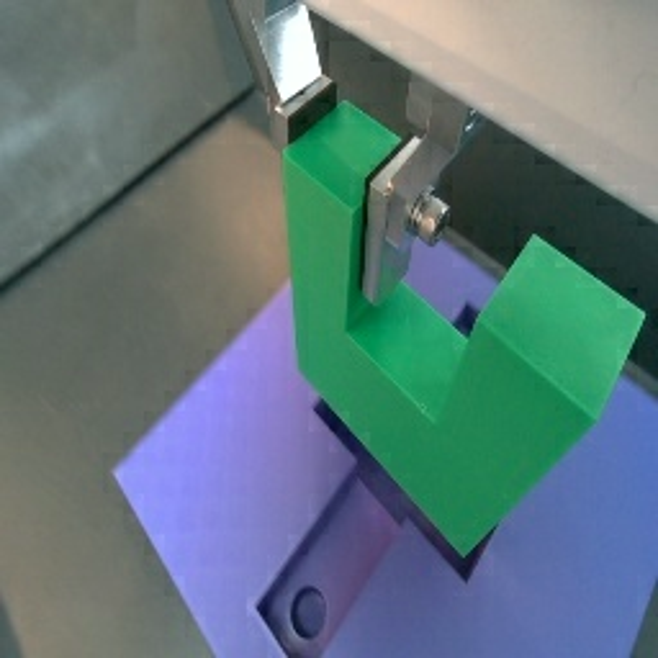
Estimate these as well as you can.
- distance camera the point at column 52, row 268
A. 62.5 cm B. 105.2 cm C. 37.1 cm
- C. 37.1 cm
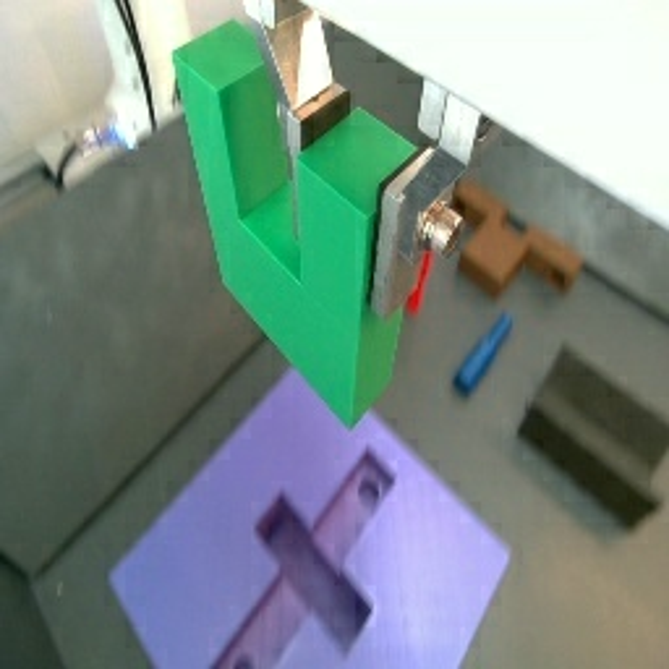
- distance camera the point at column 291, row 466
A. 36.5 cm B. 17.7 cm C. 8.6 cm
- A. 36.5 cm
